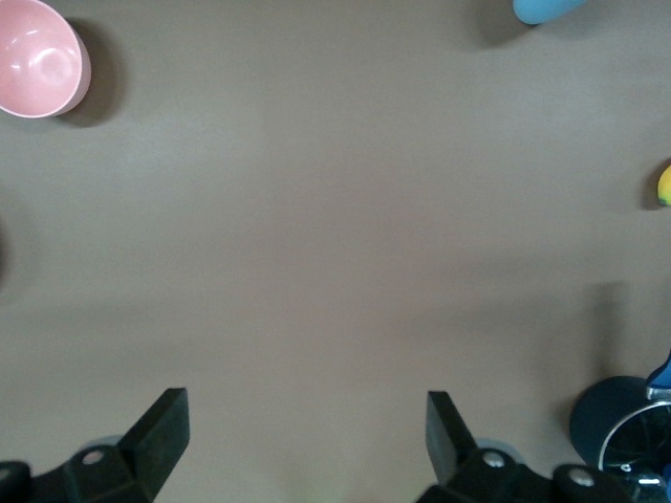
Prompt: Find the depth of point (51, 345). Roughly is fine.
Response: It's about 600 millimetres away.

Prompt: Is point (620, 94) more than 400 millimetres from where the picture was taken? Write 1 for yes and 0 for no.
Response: 1

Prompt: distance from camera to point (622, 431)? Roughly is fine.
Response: It's about 575 millimetres away.

